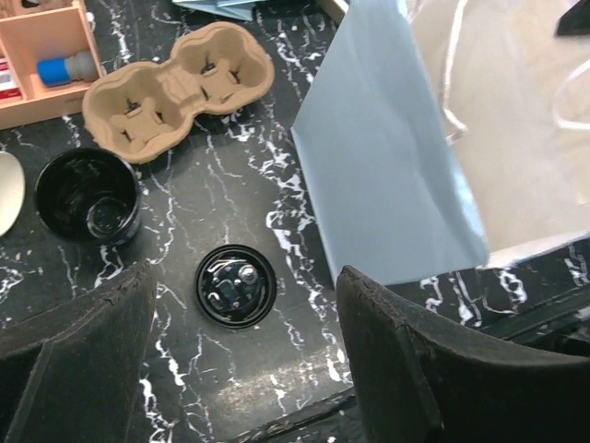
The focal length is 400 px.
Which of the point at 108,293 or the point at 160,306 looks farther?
the point at 160,306

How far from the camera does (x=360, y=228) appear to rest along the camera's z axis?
367 mm

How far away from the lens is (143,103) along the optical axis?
455mm

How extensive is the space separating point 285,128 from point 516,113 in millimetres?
265

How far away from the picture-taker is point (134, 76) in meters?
0.422

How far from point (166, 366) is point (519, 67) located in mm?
406

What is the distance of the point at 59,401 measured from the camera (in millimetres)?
70

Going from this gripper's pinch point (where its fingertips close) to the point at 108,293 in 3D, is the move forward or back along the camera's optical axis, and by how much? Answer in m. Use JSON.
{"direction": "back", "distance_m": 0.044}

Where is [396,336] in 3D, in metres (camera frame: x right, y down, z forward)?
(0.022, 0.026, 0.091)

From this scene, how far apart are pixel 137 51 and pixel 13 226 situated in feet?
0.840

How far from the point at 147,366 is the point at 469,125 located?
0.371m

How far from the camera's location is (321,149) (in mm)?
420

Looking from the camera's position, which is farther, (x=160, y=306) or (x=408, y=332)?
(x=160, y=306)

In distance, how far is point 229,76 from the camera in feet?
1.607

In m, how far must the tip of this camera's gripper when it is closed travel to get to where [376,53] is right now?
0.206

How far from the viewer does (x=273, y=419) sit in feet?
1.377

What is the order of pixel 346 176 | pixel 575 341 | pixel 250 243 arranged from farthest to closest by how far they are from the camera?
1. pixel 575 341
2. pixel 250 243
3. pixel 346 176

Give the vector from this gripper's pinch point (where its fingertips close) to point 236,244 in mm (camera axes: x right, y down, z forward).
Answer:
(-49, 7, 305)

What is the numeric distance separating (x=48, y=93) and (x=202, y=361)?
353mm

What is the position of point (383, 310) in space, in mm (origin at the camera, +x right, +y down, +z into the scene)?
(22, 22, 100)

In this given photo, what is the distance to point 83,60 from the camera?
423 millimetres

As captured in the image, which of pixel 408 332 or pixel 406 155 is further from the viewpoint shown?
pixel 406 155

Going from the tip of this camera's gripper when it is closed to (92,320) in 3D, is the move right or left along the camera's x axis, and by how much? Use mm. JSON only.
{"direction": "left", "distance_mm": 27}

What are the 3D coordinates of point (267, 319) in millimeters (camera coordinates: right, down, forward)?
(-31, 109, 442)

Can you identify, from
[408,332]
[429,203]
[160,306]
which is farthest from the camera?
[160,306]

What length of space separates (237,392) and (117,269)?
0.604ft

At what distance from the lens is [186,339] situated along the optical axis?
1.365 ft
